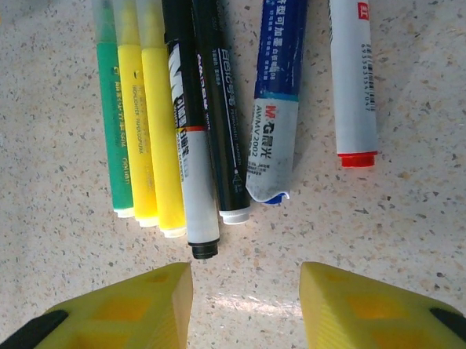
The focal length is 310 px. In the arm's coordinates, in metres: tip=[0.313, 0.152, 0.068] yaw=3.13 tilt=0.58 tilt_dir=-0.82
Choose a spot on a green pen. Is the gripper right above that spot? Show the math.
Green pen: at (113, 121)
Going straight down, the gripper lands at: (295, 230)
Error right in the image ≈ -0.100 m
Error up in the image ≈ 0.055 m
Image right, in the arm's axes = (cos(yaw), sin(yaw)) = (cos(3.13), sin(3.13)) = (-1.000, 0.012)
Image up, in the arm's axes = (-sin(yaw), cos(yaw)) = (-0.012, -1.000)
Move = error right · image right + error up · image up = -0.100 · (-1.000, 0.012) + 0.055 · (-0.012, -1.000) = (0.099, -0.056) m
New position = tip + move = (0.313, 0.152) + (0.099, -0.056) = (0.412, 0.096) m
Length of the move = √(0.099² + (-0.056)²) = 0.114 m
Lined up (within 0.02 m)? 0.114 ≥ 0.02, so no
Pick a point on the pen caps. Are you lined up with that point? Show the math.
Pen caps: at (124, 8)
Going straight down, the gripper lands at: (295, 230)
Error right in the image ≈ -0.087 m
Error up in the image ≈ 0.115 m
Image right, in the arm's axes = (cos(yaw), sin(yaw)) = (cos(3.13), sin(3.13)) = (-1.000, 0.012)
Image up, in the arm's axes = (-sin(yaw), cos(yaw)) = (-0.012, -1.000)
Move = error right · image right + error up · image up = -0.087 · (-1.000, 0.012) + 0.115 · (-0.012, -1.000) = (0.086, -0.116) m
New position = tip + move = (0.313, 0.152) + (0.086, -0.116) = (0.399, 0.036) m
Length of the move = √(0.086² + (-0.116)²) = 0.144 m
Lined up (within 0.02 m)? 0.144 ≥ 0.02, so no
